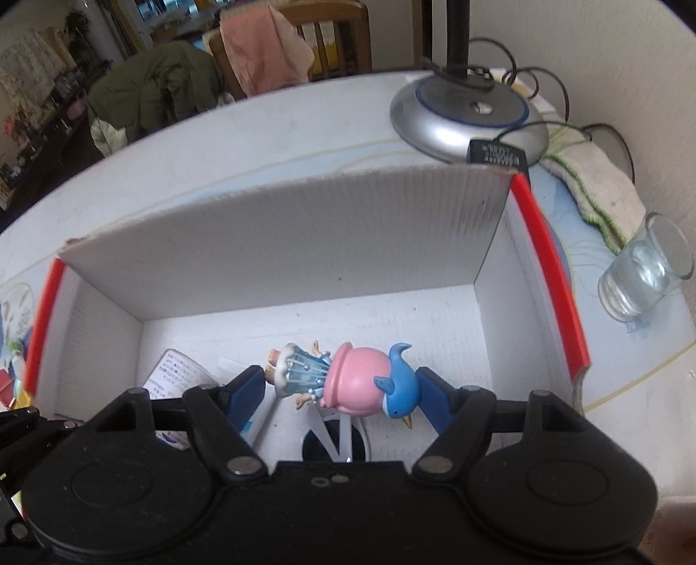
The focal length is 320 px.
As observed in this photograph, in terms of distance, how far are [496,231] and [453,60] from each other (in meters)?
0.266

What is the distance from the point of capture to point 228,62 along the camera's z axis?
71.7cm

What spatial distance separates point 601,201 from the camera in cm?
22.4

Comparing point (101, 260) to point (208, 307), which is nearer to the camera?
point (101, 260)

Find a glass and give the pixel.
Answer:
(644, 270)

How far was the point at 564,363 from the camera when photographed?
100 millimetres

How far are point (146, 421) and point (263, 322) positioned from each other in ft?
0.537

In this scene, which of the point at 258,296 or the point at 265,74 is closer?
the point at 258,296

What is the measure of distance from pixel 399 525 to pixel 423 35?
2215mm

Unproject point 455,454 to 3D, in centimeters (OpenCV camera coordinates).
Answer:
(2.4, 3.3, 6.0)

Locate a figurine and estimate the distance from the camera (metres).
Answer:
(344, 376), 0.132 metres

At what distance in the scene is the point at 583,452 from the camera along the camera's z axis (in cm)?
5.0

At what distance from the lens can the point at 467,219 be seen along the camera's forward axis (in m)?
0.161

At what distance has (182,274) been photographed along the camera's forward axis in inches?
7.59

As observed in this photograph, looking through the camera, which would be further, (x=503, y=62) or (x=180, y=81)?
(x=180, y=81)

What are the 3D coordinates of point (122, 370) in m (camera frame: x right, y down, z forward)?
(-0.174, 0.057, 0.210)

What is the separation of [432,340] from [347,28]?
5.599 ft

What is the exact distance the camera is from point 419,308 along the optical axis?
0.221m

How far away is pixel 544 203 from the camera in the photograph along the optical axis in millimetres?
250
